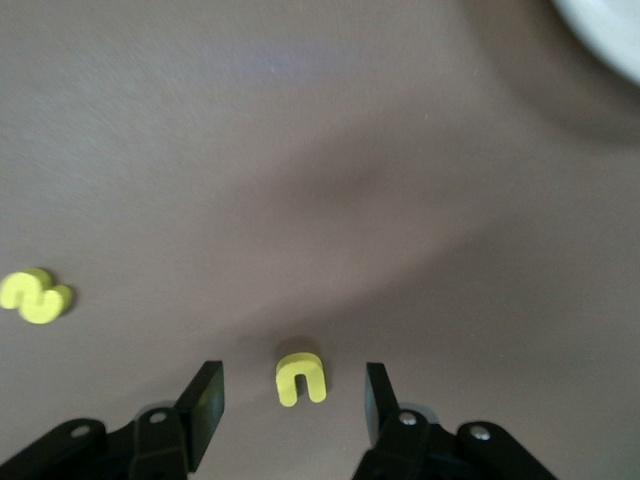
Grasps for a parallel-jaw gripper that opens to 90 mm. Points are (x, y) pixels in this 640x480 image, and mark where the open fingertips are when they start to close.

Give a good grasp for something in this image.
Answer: [[256, 381], [345, 372]]

